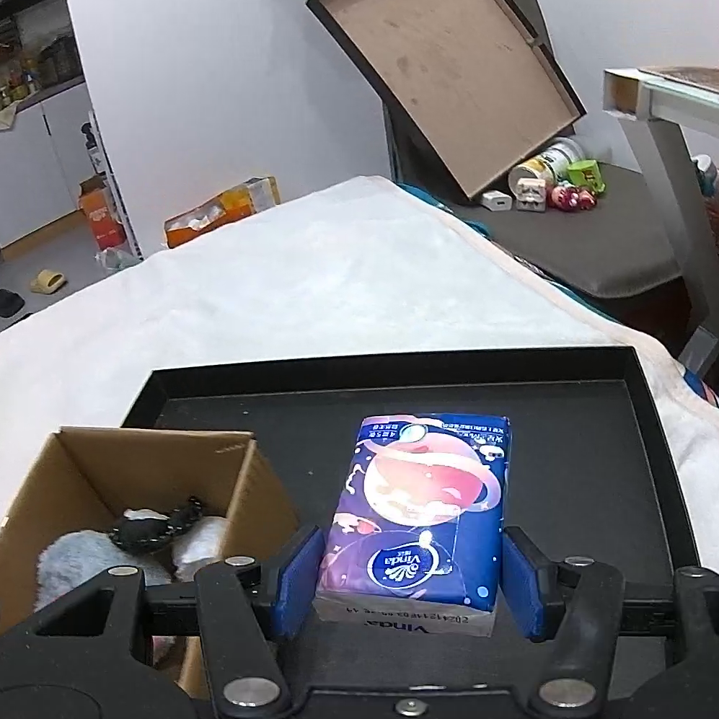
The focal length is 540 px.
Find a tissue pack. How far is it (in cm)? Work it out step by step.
Position in the image: (414, 539)
Opposite edges: (335, 515), (501, 527)
Size in the image = sqrt((501 - 335)^2 + (527 - 515)^2) = 166 px
True size ≈ 4.2 cm
Distance from the camera = focal length * true size / size in the image = 540 * 4.2 / 166 = 13.7 cm
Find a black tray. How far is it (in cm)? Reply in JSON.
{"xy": [594, 487], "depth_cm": 34.6}
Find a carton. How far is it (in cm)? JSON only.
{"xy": [89, 474], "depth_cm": 31.8}
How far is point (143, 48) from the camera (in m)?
1.138
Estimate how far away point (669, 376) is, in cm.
39.5
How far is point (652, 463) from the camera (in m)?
0.347
